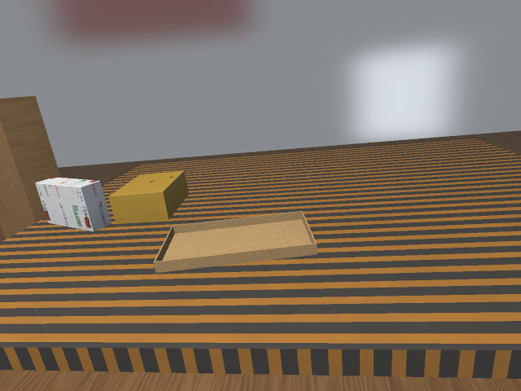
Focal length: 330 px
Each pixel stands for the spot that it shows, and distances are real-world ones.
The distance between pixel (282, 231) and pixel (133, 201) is 246 mm.
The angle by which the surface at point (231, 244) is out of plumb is 90°.
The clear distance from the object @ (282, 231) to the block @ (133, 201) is 62 mm.
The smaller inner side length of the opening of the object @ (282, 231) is 99 mm.
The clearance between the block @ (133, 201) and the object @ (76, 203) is 9 mm.
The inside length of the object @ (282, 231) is 183 mm.
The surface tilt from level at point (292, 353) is 90°.
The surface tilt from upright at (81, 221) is 0°.
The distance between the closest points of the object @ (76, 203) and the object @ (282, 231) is 137 mm.
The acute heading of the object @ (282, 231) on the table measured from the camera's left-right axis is 2°.
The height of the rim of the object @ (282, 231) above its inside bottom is 12 mm.
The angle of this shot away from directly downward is 71°.
